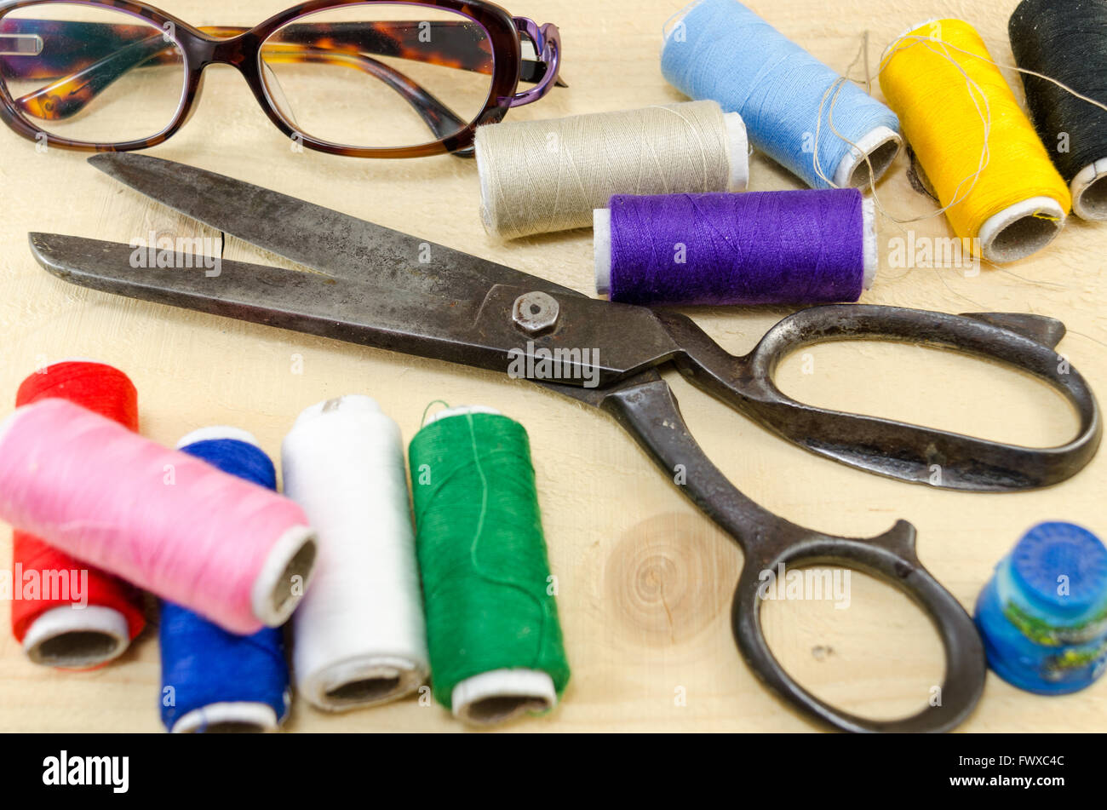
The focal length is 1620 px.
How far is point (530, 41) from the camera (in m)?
0.409
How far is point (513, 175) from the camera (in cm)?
38.0
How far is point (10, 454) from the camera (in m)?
0.307
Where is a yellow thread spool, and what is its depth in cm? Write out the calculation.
Location: (973, 139)
Endpoints: (914, 30), (1035, 249)
Apparent size = sqrt((1035 - 914)^2 + (249 - 30)^2) = 250 px
Real size ≈ 5.9 cm
Distance from the camera = focal length * real size / apparent size = 1620 * 5.9 / 250 = 38.2 cm
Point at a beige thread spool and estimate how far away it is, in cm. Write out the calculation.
Location: (605, 163)
Endpoints: (480, 185), (746, 139)
Apparent size = sqrt((746 - 480)^2 + (185 - 139)^2) = 270 px
Real size ≈ 6.4 cm
Distance from the camera = focal length * real size / apparent size = 1620 * 6.4 / 270 = 38.4 cm
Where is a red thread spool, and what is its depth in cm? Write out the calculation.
Location: (33, 557)
Endpoints: (71, 668), (82, 359)
Apparent size = sqrt((82 - 71)^2 + (668 - 359)^2) = 309 px
Real size ≈ 6.0 cm
Distance from the camera = focal length * real size / apparent size = 1620 * 6.0 / 309 = 31.5 cm
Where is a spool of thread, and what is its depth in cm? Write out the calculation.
Location: (484, 569)
Endpoints: (461, 407), (506, 720)
Apparent size = sqrt((506 - 461)^2 + (720 - 407)^2) = 316 px
Real size ≈ 6.1 cm
Distance from the camera = focal length * real size / apparent size = 1620 * 6.1 / 316 = 31.3 cm
